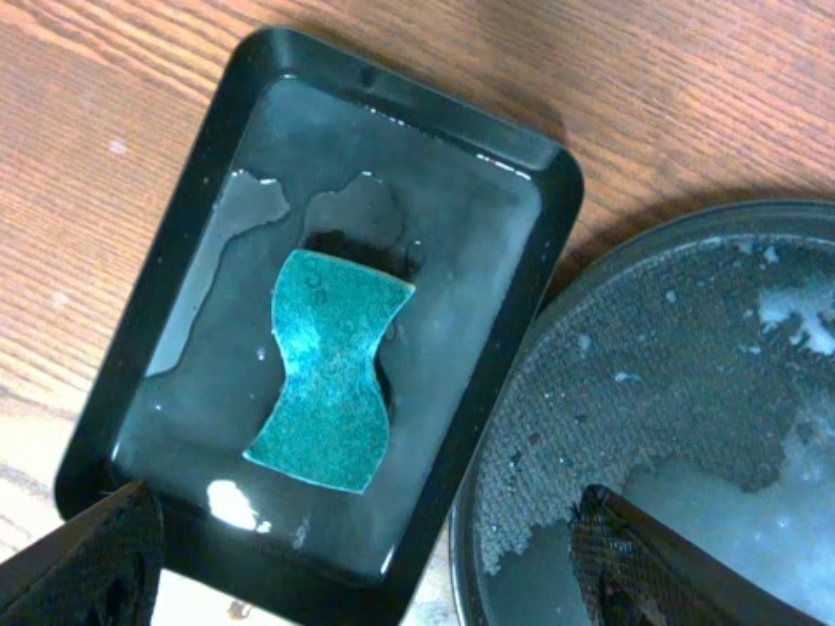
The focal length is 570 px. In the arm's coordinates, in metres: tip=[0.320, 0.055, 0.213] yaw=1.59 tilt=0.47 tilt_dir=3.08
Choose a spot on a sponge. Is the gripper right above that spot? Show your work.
Sponge: at (331, 372)
Spot straight below the gripper: (351, 384)
Gap right in the image ≈ -0.011 m
Gap up in the image ≈ 0.006 m
Image right, in the arm's axes = (cos(yaw), sin(yaw)) = (cos(1.59), sin(1.59)) = (-0.019, 1.000)
Image up, in the arm's axes = (-sin(yaw), cos(yaw)) = (-1.000, -0.019)
Move = gap right * image right + gap up * image up = -0.011 * (-0.019, 1.000) + 0.006 * (-1.000, -0.019) = (-0.006, -0.011) m
New position = tip + move = (0.320, 0.055) + (-0.006, -0.011) = (0.314, 0.044) m
Distance to move = sqrt((-0.006)^2 + (-0.011)^2) = 0.013 m
Lined up (within 0.02 m)? 0.013 < 0.02, so yes
